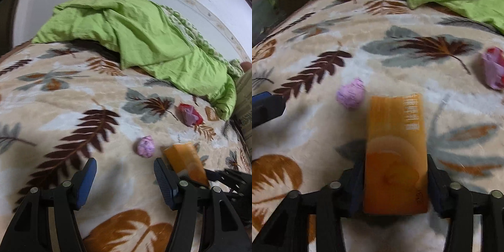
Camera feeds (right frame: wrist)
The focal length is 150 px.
**Question:** How about the orange box at column 395, row 152, does it exceed 1 inch across?
**Answer:** Yep.

**Question:** Given the leaf-pattern blanket at column 479, row 145 and the orange box at column 395, row 152, return the one farther from the camera.
**Answer:** The leaf-pattern blanket.

